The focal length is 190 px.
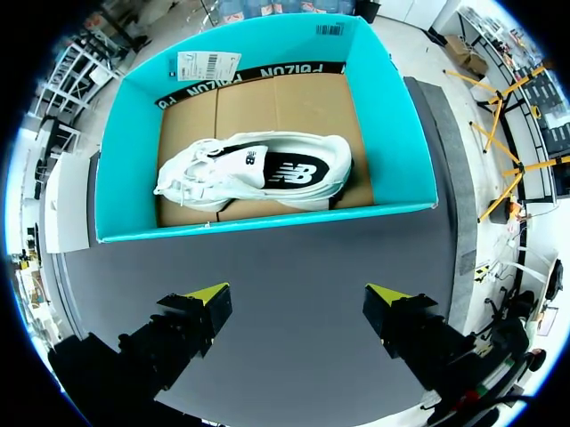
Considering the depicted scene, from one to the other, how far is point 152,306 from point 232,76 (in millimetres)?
511

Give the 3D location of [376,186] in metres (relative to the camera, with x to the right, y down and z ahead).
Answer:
(0.117, -0.049, 0.261)

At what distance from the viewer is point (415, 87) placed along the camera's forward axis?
28.6 cm

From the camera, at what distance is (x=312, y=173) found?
238 millimetres

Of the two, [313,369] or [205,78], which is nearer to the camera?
[205,78]

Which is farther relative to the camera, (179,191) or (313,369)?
(313,369)

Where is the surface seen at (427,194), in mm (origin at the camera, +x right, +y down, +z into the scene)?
(120, -23, 143)

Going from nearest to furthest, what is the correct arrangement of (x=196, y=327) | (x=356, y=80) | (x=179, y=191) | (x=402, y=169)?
(x=196, y=327) → (x=402, y=169) → (x=179, y=191) → (x=356, y=80)

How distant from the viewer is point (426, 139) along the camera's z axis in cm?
28.6

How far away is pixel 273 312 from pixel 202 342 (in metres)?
0.249

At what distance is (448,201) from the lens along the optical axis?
11.19 inches

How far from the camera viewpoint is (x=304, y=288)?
289 mm

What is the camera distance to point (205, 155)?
0.199 m

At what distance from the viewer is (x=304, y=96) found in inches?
11.18

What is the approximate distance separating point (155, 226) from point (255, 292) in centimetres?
22.7

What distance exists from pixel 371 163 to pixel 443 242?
0.216 metres

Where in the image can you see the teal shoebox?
(268, 218)

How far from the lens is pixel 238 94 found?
0.938ft
